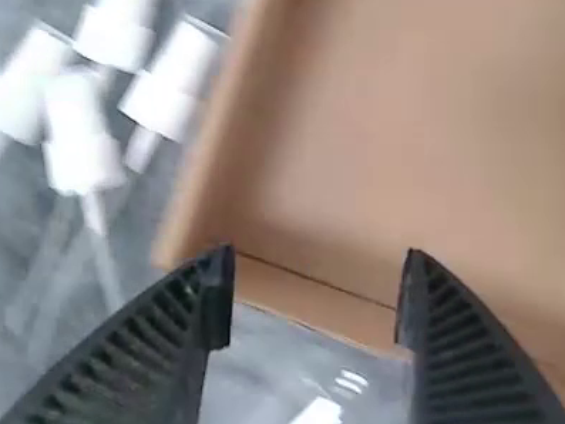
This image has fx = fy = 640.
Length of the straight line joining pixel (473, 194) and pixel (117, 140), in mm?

139

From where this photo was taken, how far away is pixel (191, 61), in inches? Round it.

10

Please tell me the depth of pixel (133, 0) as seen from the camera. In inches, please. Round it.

10

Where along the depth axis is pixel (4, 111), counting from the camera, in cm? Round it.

26

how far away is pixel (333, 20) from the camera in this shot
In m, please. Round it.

0.24

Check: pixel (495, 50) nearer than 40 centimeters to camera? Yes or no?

yes

